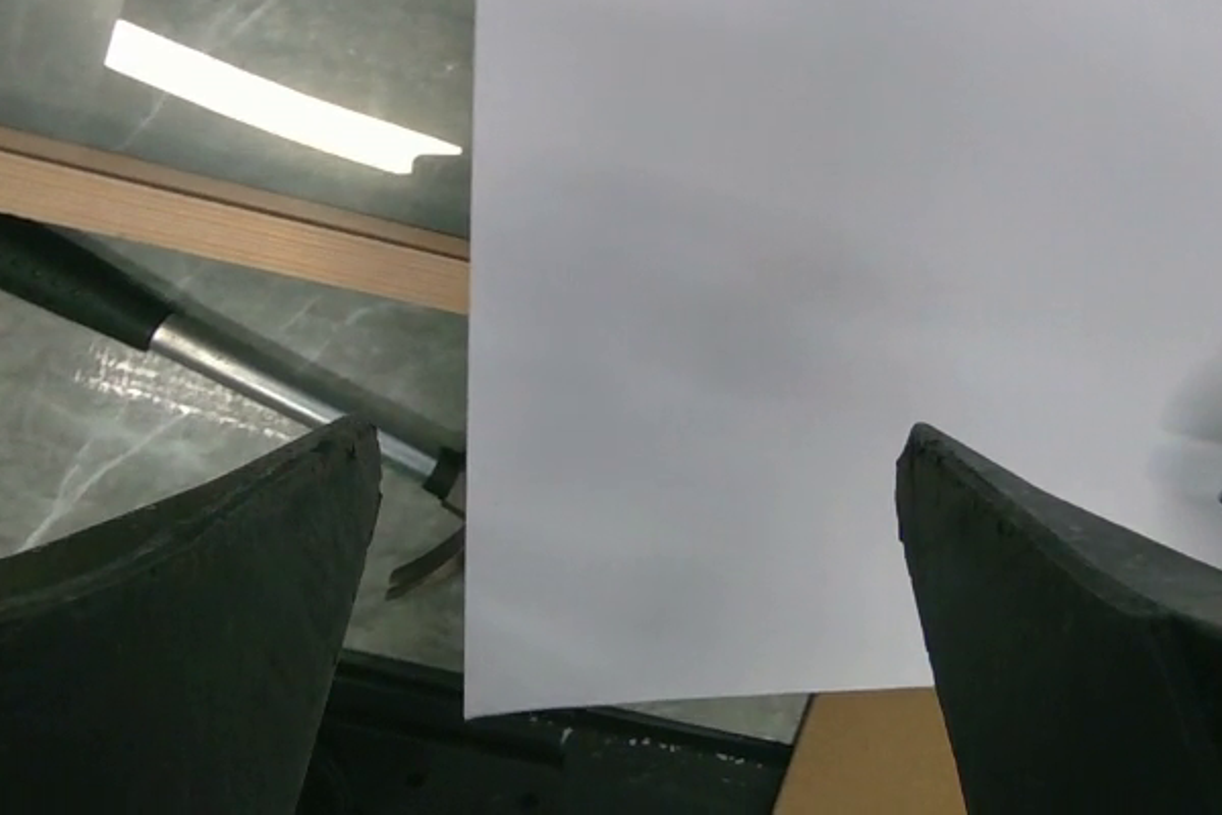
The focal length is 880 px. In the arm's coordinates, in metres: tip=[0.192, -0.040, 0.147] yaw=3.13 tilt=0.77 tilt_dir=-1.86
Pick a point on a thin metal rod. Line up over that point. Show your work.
Thin metal rod: pixel (220, 359)
Where the gripper would land: (546, 321)
Error right in the picture: about -0.095 m
Error up in the picture: about -0.009 m
Picture right, in the arm's axes = (cos(yaw), sin(yaw)) = (cos(3.13), sin(3.13)) = (-1.000, 0.012)
Picture up, in the arm's axes = (-sin(yaw), cos(yaw)) = (-0.012, -1.000)
Move = error right * picture right + error up * picture up = -0.095 * (-1.000, 0.012) + (-0.009) * (-0.012, -1.000) = (0.095, 0.008) m
New position = tip + move = (0.192, -0.040) + (0.095, 0.008) = (0.287, -0.032) m
Length of the move = sqrt(0.095^2 + 0.008^2) = 0.095 m
Lined up already (within 0.02 m)? 0.095 >= 0.02, so no
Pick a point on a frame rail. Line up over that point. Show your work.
Frame rail: pixel (119, 204)
Where the gripper would land: (546, 321)
Error right in the picture: about -0.110 m
Error up in the picture: about 0.036 m
Picture right, in the arm's axes = (cos(yaw), sin(yaw)) = (cos(3.13), sin(3.13)) = (-1.000, 0.012)
Picture up, in the arm's axes = (-sin(yaw), cos(yaw)) = (-0.012, -1.000)
Move = error right * picture right + error up * picture up = -0.110 * (-1.000, 0.012) + 0.036 * (-0.012, -1.000) = (0.110, -0.037) m
New position = tip + move = (0.192, -0.040) + (0.110, -0.037) = (0.302, -0.077) m
Length of the move = sqrt(0.110^2 + (-0.037)^2) = 0.116 m
Lined up already (within 0.02 m)? 0.116 >= 0.02, so no
